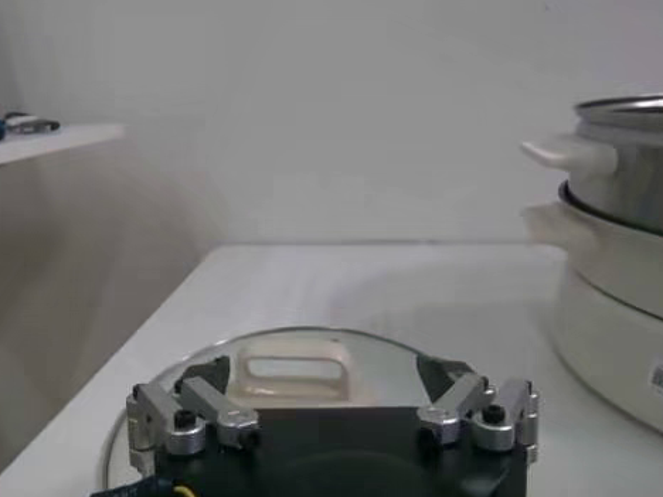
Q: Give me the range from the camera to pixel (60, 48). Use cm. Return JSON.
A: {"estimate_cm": 69.7}
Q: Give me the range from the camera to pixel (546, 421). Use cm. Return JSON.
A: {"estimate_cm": 36.0}
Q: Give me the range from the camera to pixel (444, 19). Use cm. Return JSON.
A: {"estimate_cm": 64.1}
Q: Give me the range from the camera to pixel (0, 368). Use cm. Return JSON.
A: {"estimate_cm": 93.0}
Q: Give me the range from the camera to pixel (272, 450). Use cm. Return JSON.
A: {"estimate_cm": 14.8}
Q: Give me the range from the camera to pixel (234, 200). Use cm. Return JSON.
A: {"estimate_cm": 75.5}
